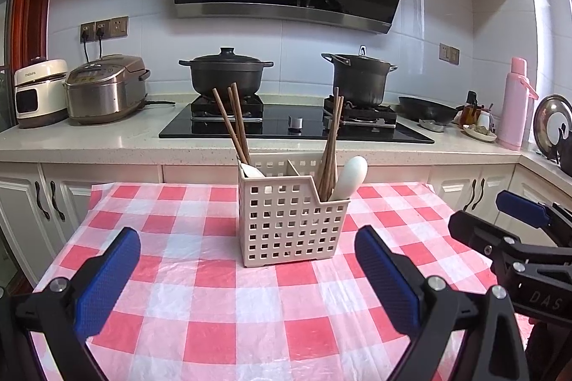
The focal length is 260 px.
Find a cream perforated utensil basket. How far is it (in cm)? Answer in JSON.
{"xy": [293, 217], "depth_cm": 32.9}
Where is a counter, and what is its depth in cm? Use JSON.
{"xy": [79, 142], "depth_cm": 58.2}
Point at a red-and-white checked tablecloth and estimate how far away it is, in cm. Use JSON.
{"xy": [232, 321], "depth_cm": 26.5}
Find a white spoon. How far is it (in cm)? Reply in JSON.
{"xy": [250, 170], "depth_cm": 32.9}
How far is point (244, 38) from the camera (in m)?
1.029
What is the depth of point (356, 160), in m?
0.320
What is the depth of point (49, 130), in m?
0.699
